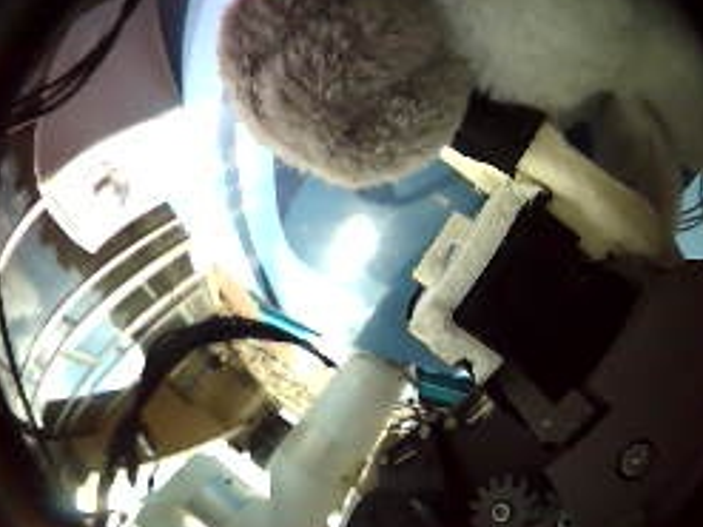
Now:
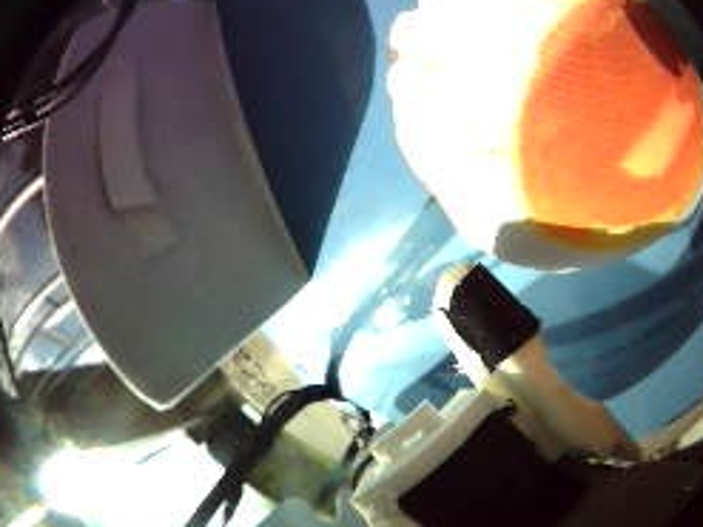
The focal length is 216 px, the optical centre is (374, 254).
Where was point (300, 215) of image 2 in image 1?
[174, 50]
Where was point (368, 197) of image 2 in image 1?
out of view
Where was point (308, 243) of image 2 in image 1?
[178, 67]
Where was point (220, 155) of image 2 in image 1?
[136, 39]
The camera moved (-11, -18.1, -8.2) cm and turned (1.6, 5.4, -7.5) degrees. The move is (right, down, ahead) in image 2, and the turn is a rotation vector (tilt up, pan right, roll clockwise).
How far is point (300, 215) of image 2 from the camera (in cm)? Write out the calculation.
Match in image 1: (174, 50)
Lens distortion: too large to triangulate
Depth ≈ 16.4 cm
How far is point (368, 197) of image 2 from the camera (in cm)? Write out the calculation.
Match in image 1: out of view, so can't triangulate
Depth ≈ 12.8 cm
